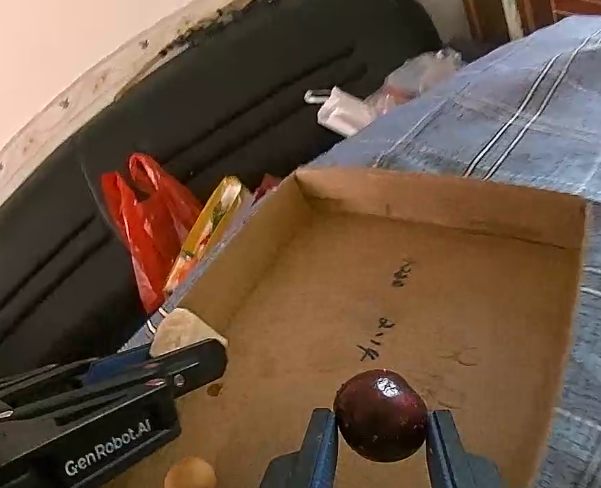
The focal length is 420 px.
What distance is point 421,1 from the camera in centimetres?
124.4

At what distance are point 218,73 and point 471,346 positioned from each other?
3.399ft

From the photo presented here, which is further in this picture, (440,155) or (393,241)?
(440,155)

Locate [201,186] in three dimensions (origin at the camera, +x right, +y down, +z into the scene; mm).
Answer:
(-254, -150, 1053)

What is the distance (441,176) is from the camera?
9.43 inches

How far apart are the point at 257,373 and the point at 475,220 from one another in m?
0.157

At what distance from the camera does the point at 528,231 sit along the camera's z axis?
21.4 cm

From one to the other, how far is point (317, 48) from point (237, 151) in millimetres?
351

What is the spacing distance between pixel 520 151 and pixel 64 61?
4.248ft

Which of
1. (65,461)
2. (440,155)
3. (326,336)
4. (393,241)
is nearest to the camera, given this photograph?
(65,461)

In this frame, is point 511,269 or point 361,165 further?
point 361,165

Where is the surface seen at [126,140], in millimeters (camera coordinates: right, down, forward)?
(-464, -283, 1021)

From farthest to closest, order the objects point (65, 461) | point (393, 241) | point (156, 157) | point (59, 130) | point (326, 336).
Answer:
point (59, 130) > point (156, 157) > point (393, 241) > point (326, 336) > point (65, 461)

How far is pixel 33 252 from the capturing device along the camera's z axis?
102.1 cm

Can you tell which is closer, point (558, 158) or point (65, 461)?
point (65, 461)

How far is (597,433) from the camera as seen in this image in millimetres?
129

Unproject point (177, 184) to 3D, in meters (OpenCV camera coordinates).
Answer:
(-0.300, -0.149, 0.985)

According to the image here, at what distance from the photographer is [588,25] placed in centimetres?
41.8

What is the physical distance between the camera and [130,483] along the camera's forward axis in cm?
21.0

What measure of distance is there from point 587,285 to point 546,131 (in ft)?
0.548

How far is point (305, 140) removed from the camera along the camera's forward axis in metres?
1.029

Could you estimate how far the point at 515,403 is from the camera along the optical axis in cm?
15.5

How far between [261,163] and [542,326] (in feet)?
3.014
